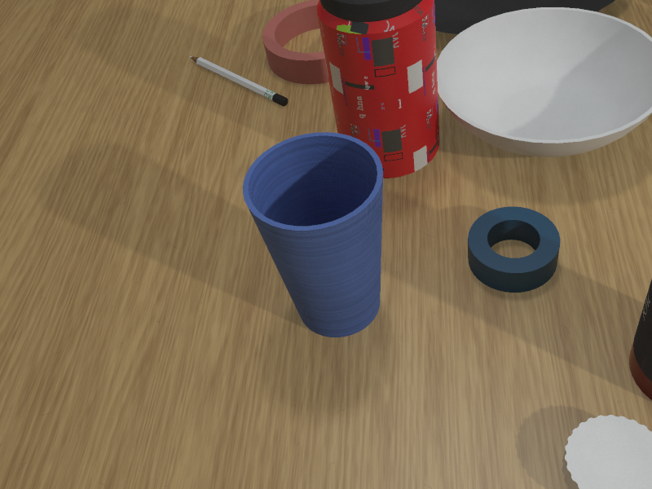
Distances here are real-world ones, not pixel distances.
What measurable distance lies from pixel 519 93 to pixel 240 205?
234mm

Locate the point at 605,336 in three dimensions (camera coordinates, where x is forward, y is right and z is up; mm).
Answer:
(420, 161, -53)

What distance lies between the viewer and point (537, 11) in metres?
0.571

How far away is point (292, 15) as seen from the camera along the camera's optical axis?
663mm

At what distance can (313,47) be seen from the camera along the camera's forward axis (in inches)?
26.05

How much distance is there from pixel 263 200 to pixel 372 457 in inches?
5.99

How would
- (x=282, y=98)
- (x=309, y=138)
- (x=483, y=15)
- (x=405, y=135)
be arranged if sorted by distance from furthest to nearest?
1. (x=483, y=15)
2. (x=282, y=98)
3. (x=405, y=135)
4. (x=309, y=138)

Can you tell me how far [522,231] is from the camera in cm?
46.8

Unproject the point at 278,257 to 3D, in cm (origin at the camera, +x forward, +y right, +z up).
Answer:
(39.2, -2.6, -0.7)

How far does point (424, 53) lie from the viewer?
46.2 cm

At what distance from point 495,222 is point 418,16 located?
13.6 cm

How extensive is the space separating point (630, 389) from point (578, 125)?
0.218 m

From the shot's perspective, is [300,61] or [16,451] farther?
[300,61]

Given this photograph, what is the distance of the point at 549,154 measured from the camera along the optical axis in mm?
487

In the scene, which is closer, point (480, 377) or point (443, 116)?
point (480, 377)

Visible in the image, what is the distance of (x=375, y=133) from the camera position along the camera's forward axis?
496mm

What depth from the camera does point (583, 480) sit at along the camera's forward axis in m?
0.353
